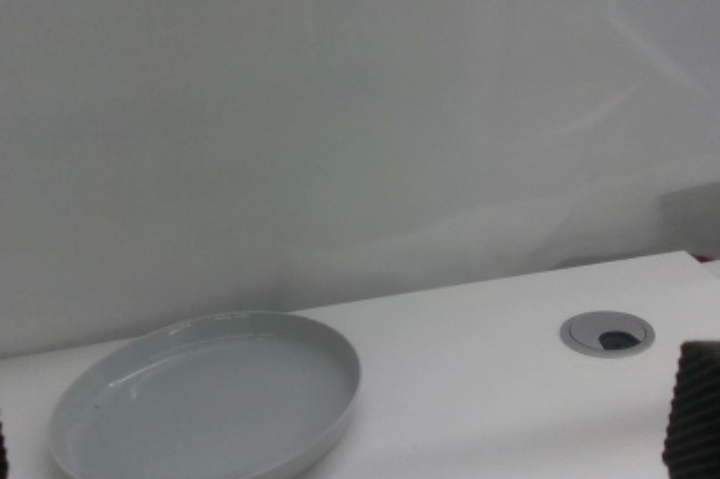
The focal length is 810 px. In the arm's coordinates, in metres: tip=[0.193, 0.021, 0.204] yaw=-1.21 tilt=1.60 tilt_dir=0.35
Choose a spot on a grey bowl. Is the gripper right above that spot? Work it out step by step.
Grey bowl: pixel (210, 404)
Spot straight below the gripper: below the picture
Gap right in the picture ≈ -0.083 m
Gap up in the picture ≈ 0.335 m
Picture right, in the arm's axes = (cos(yaw), sin(yaw)) = (cos(-1.21), sin(-1.21)) = (0.353, -0.936)
Picture up, in the arm's axes = (-sin(yaw), cos(yaw)) = (0.936, 0.353)
Move = gap right × picture right + gap up × picture up = -0.083 × (0.353, -0.936) + 0.335 × (0.936, 0.353) = (0.284, 0.196) m
Goal = tip + move = (0.193, 0.021) + (0.284, 0.196) = (0.477, 0.217) m
Distance to move = √(0.284² + 0.196²) = 0.345 m
Lined up (within 0.02 m)? 0.345 ≥ 0.02, so no
